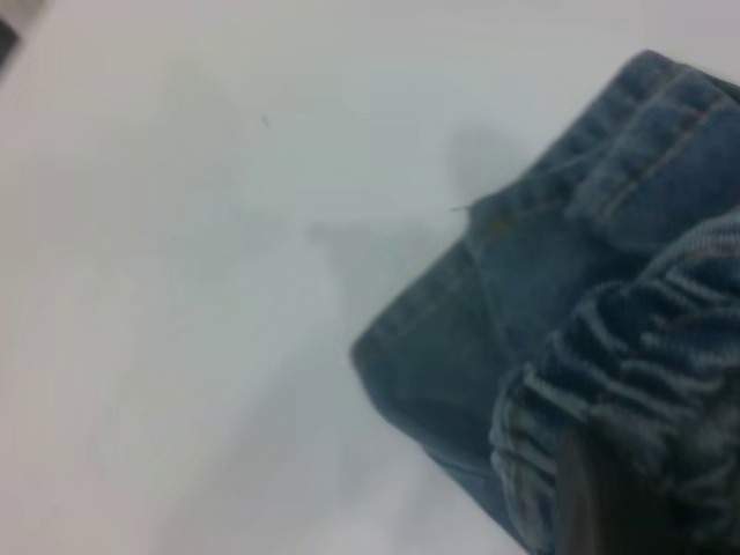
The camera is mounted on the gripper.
How far from the spot at column 338, row 303 is the spot at column 500, row 66? I need it in inches. Digits only. -> 5.1
How far off is the spot at column 342, row 296 from whoever took this picture? I need it in inches. Digits only. -> 12.4
Depth-wise, the spot at column 330, row 257 or the spot at column 681, row 30: which comes first? -> spot at column 681, row 30
dist the spot at column 265, row 537 to the spot at column 230, row 520? I need it in inches. Digits only. -> 0.8
Estimate the distance from the camera to the spot at column 338, row 303. I need it in inches. Digits only. -> 12.4
How far off is the spot at column 230, row 520 from whoever took this picture? I need it in inches. Digits only. -> 11.9
